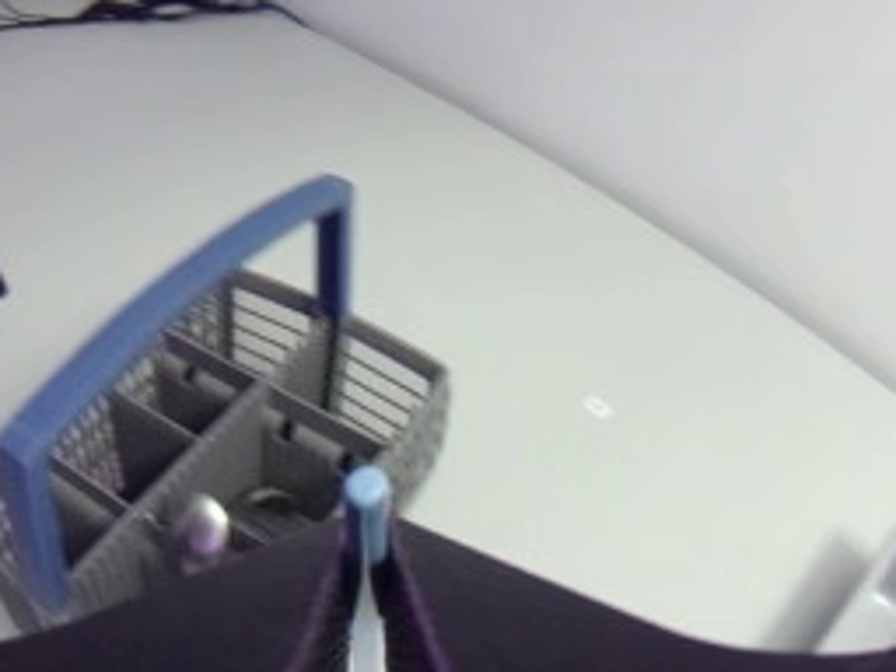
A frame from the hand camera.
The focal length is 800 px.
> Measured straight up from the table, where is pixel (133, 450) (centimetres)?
approximately 8.4 cm
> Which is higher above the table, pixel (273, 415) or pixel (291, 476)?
pixel (273, 415)
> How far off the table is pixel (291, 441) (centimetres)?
approximately 8.3 cm
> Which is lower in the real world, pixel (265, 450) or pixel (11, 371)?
pixel (11, 371)
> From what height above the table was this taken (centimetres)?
approximately 40.5 cm
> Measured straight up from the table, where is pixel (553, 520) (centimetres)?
approximately 0.0 cm
